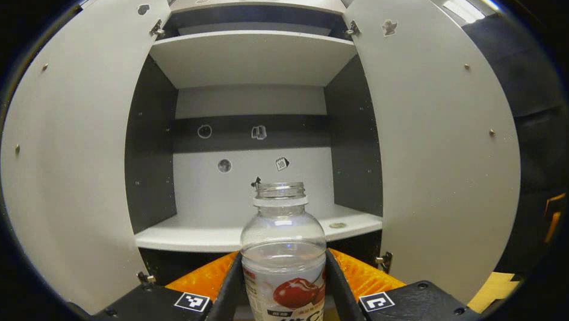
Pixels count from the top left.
Operator: camera to the open cabinet seen at (223, 230) distance pls
Robot: 35.6 cm.
Operator: Let me check the distance from the spot at pixel (283, 288) to the spot at pixel (320, 88).
Robot: 63.1 cm.
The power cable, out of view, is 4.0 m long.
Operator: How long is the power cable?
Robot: The power cable is 4.0 m long.
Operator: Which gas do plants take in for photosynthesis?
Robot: Plants take in carbon dioxide for photosynthesis.
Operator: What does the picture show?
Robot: A gripper holds a clear, uncapped plastic bottle in front of an open cabinet.
Operator: How much is the distance from the spot at pixel (307, 259) to the spot at pixel (370, 244)?
Robot: 33.2 cm.
Operator: Compute the norm of the vector from the spot at pixel (235, 197) to the open cabinet seen at (223, 230).
Robot: 17.5 cm.
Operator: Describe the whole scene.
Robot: A wide-angle view looks into a pale cabinet with dark side panels and both doors swung open. In the foreground, a gripper with orange parts and black-and-white square markers holds a clear plastic bottle with a red picture on its label. A few small stickers or drawings are on the back of the cabinet and its doors.
